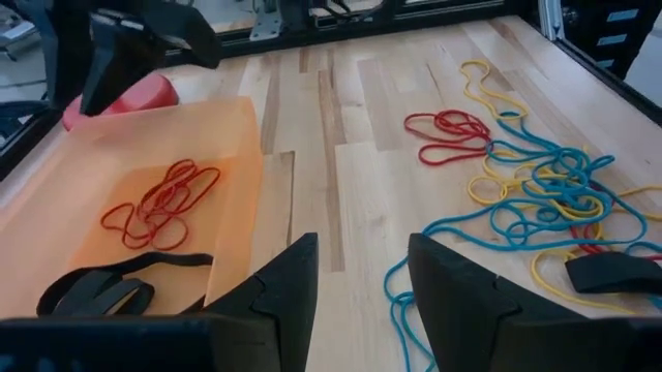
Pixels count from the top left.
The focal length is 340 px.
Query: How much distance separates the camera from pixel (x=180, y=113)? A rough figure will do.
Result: around 13 inches
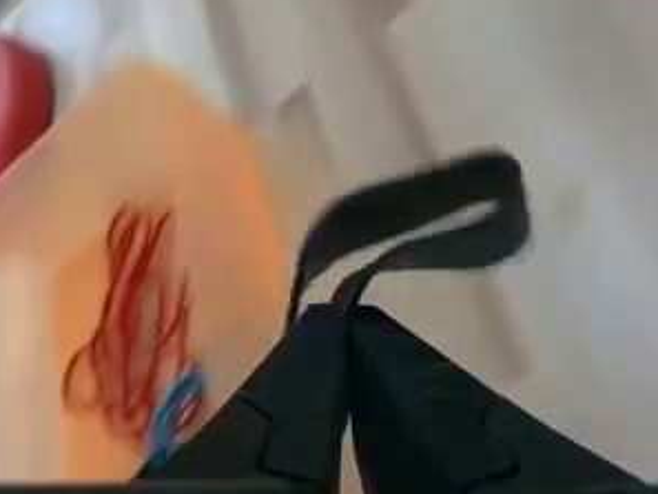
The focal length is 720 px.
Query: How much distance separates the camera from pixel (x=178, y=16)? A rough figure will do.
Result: around 15 inches
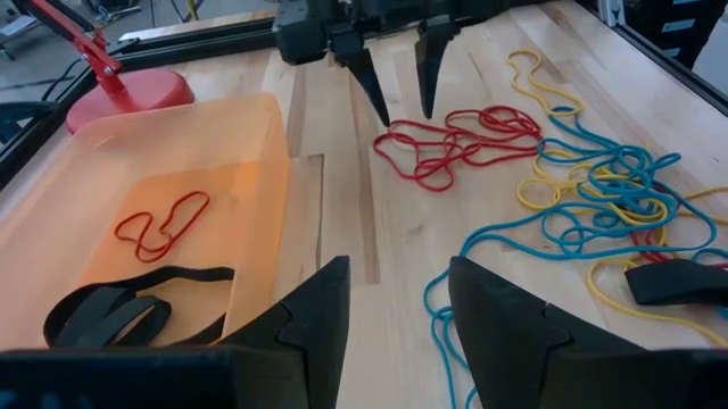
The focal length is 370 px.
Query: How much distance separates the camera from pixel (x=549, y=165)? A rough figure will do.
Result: around 12 inches
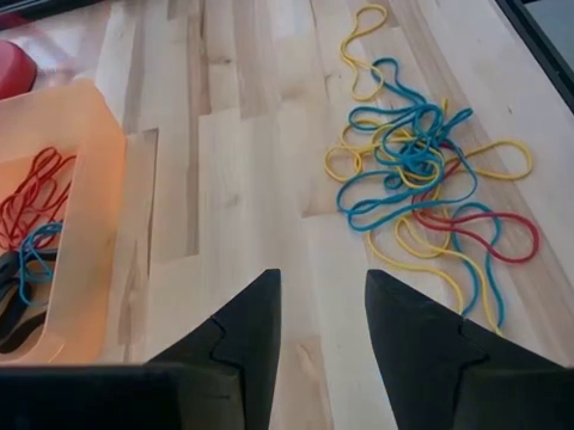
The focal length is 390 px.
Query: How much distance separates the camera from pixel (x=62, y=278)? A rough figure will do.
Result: around 10 inches
